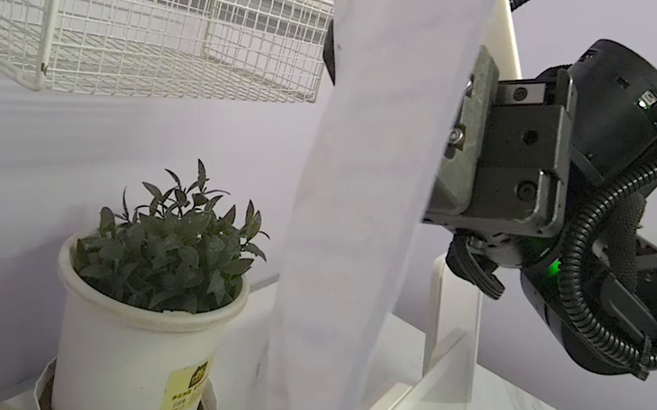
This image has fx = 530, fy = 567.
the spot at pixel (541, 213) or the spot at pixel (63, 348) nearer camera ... the spot at pixel (541, 213)
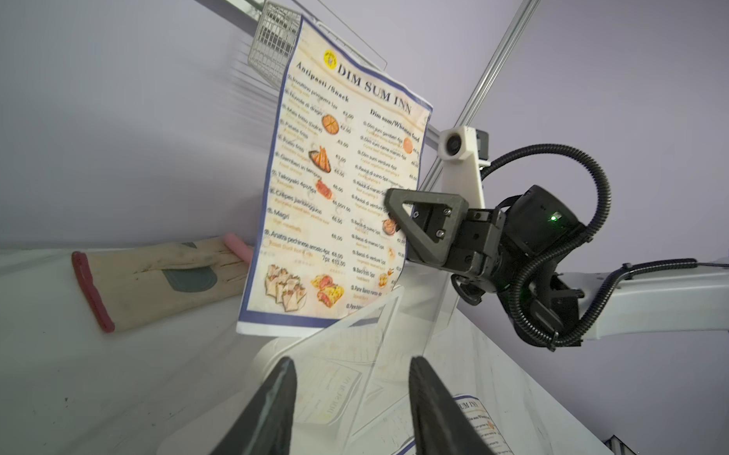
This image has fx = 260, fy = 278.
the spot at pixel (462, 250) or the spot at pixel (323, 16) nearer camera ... the spot at pixel (462, 250)
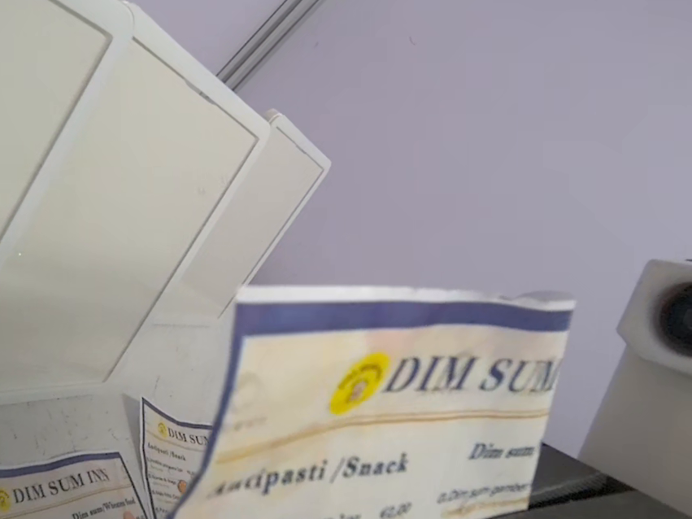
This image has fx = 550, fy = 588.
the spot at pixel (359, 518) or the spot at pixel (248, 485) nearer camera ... the spot at pixel (248, 485)
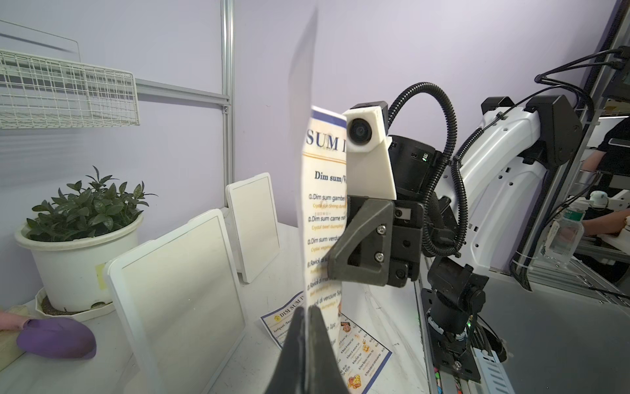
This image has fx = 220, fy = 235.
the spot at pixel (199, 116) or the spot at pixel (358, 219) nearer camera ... the spot at pixel (358, 219)
